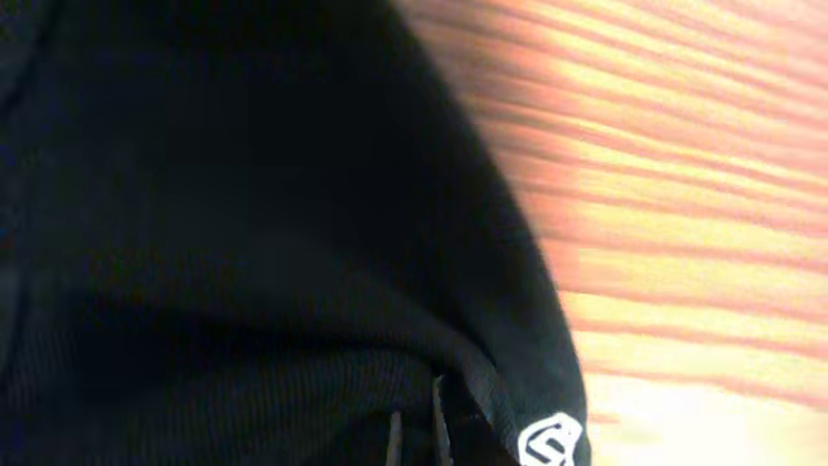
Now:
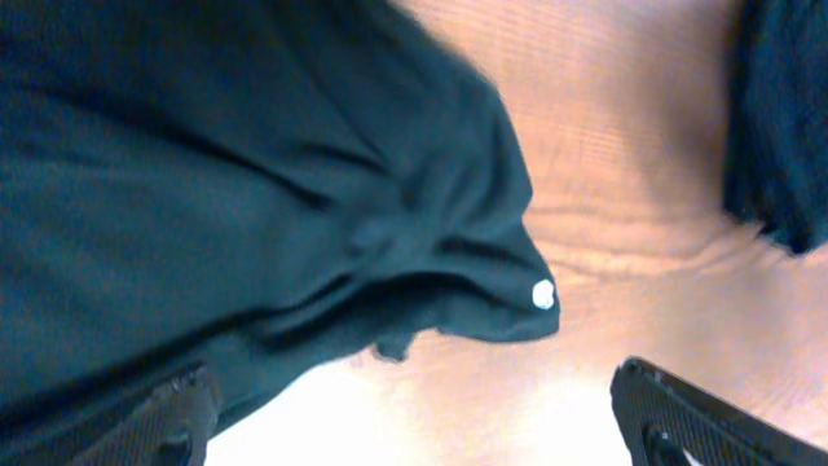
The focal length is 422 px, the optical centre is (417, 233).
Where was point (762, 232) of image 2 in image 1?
out of view
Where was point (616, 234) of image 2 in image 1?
out of view
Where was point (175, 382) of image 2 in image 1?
on the gripper
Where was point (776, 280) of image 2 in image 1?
out of view
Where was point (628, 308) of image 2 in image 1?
out of view
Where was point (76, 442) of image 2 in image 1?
on the gripper
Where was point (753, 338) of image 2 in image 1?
out of view
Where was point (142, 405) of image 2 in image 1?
on the gripper
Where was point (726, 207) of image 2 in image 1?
out of view
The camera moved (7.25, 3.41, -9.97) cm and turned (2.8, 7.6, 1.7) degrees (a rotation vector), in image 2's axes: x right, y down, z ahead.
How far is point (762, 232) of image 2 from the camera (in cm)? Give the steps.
In image 1: out of view, so can't triangulate
Depth by eye: about 39.9 cm
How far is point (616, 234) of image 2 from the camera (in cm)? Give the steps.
In image 1: out of view, so can't triangulate
Depth by eye: about 33.2 cm
